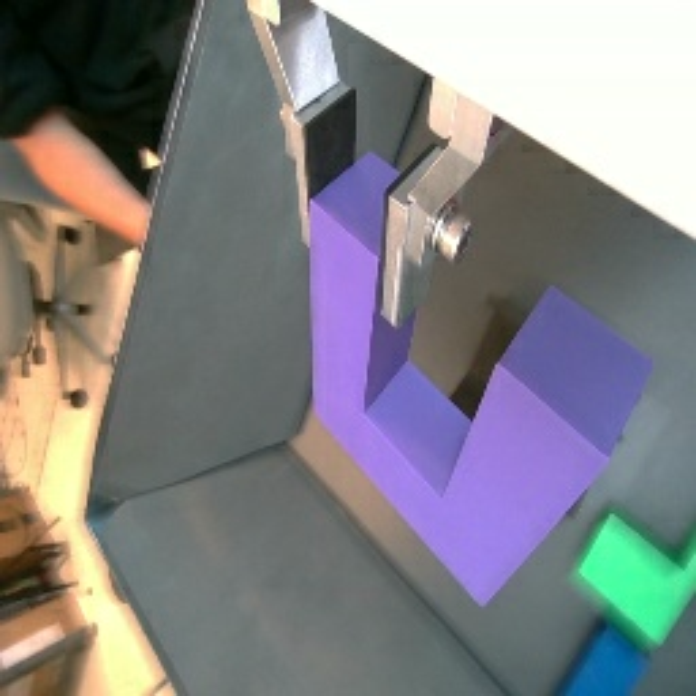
Out of the surface at <368, 169> and the surface at <547, 66>, which one is the farther away? -> surface at <368, 169>
Kindly provide the distance between the surface at <368, 169> and the surface at <39, 322>. Measure in millimetres. -> 2904
Report the point-to-point distance between the surface at <670, 354> and the surface at <596, 615>. Measure in millimetres. -> 170
